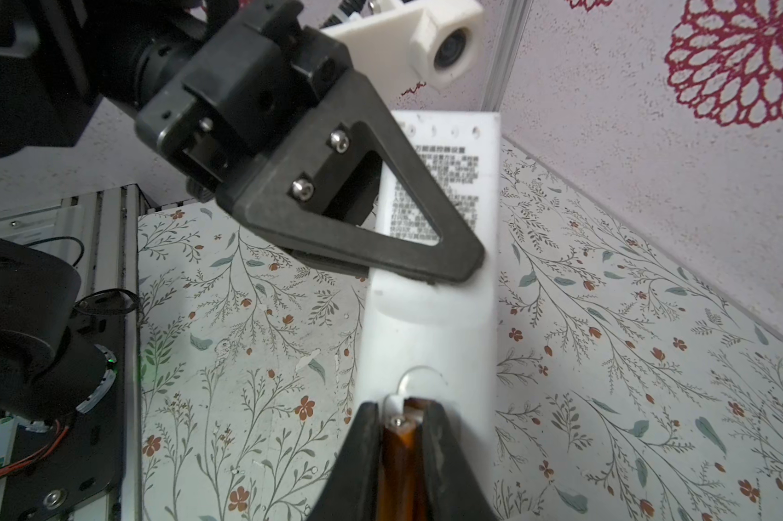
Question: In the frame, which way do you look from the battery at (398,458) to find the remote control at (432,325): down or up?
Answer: Up.

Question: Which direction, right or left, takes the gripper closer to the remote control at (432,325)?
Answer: Right.

